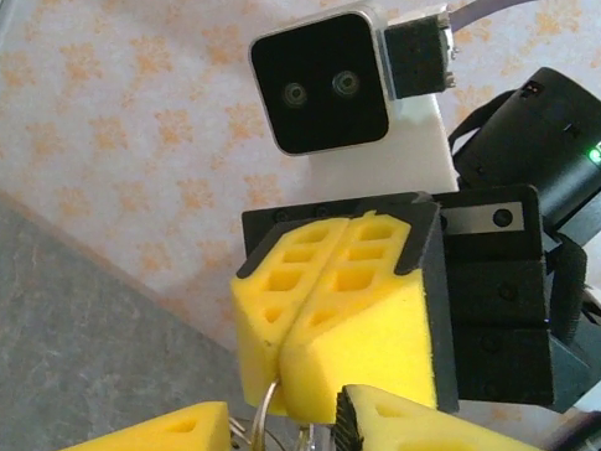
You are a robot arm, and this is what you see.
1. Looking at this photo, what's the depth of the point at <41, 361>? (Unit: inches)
Approx. 20.0 inches
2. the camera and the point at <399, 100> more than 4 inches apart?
Yes
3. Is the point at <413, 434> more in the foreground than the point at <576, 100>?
Yes
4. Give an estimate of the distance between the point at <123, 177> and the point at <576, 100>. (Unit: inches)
Approx. 23.1 inches
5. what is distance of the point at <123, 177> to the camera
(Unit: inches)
Approx. 26.3 inches
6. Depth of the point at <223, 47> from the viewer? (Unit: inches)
Approx. 23.1 inches
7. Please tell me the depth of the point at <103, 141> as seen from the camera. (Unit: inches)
Approx. 25.6 inches
